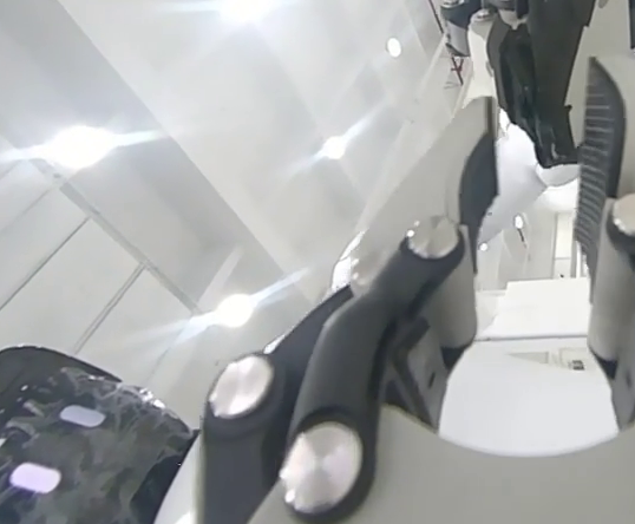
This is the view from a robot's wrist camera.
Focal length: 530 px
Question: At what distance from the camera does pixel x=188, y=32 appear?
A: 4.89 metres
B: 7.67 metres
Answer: A: 4.89 metres

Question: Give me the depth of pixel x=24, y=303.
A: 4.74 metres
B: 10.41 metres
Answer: A: 4.74 metres

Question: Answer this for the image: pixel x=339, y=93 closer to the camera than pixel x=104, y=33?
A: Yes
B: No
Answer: B: No

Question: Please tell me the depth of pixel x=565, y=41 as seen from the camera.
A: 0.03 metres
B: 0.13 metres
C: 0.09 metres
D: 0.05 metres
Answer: B: 0.13 metres

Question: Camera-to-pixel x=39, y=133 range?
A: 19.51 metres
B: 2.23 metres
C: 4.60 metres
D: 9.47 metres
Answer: C: 4.60 metres

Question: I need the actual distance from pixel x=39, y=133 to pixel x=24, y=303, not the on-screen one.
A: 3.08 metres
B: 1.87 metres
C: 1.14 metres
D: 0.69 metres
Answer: C: 1.14 metres

